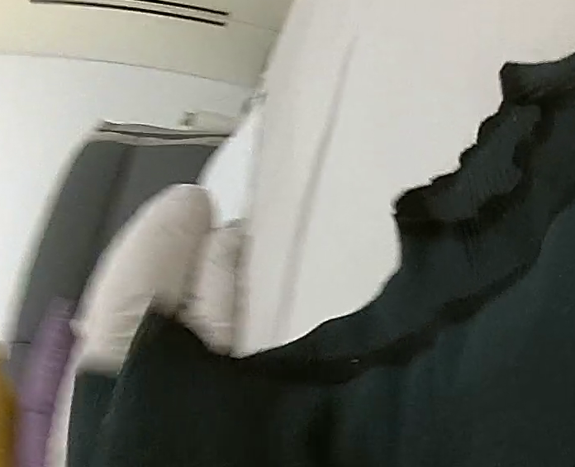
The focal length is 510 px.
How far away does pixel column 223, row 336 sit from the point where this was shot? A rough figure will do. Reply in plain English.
Seen from the camera, pixel column 223, row 336 lies at a depth of 852 mm.
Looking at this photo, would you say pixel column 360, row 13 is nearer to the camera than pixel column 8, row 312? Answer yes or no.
yes
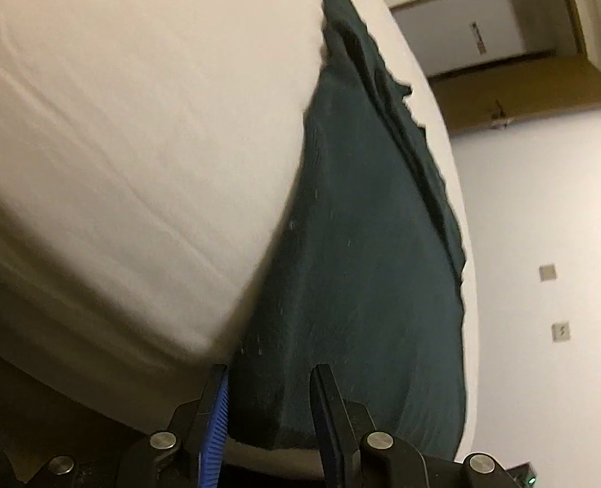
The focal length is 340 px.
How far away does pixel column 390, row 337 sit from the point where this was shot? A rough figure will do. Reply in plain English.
Seen from the camera, pixel column 390, row 337 lies at a depth of 232 mm.
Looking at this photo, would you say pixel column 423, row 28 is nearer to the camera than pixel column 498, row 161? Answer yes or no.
no
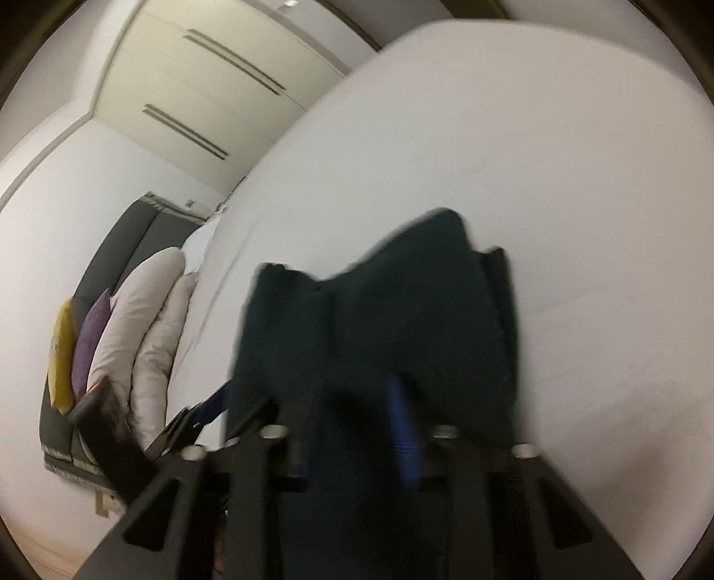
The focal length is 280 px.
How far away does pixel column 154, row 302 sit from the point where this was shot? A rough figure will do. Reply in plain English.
Seen from the camera, pixel column 154, row 302 lies at a depth of 763 mm.
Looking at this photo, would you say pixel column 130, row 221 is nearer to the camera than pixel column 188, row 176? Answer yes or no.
yes
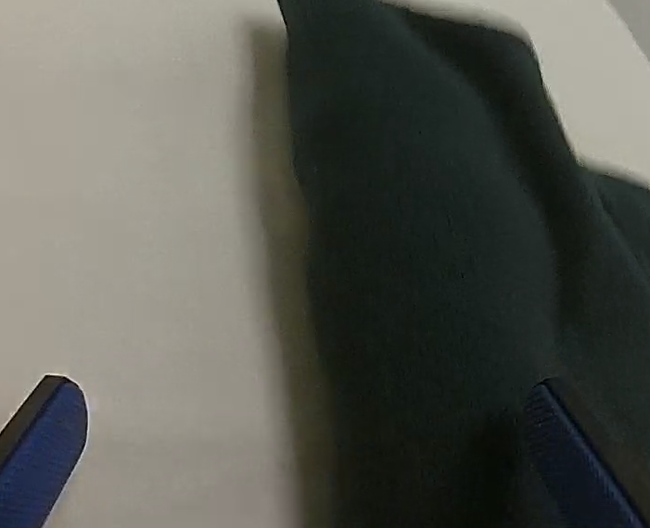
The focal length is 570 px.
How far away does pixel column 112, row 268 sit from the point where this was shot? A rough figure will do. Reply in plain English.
Seen from the camera, pixel column 112, row 268 lies at a depth of 160 mm.
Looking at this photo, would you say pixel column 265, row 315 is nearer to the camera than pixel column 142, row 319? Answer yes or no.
no
